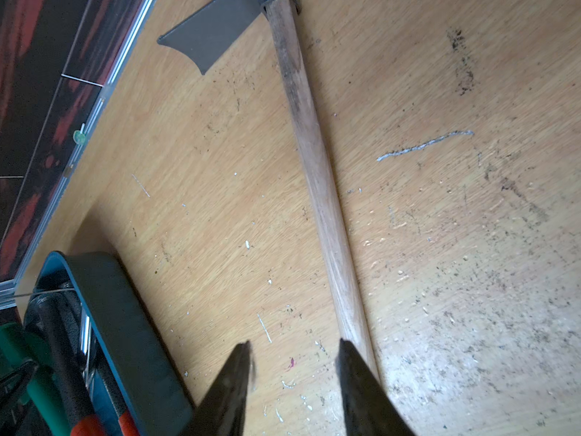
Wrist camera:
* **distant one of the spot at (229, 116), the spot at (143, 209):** spot at (143, 209)
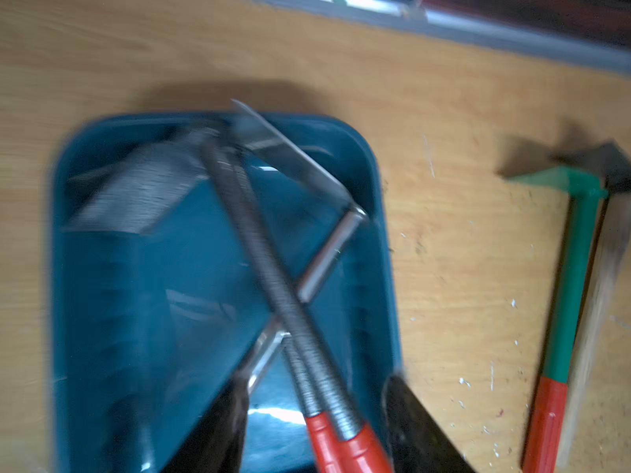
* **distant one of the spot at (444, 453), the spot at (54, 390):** spot at (54, 390)
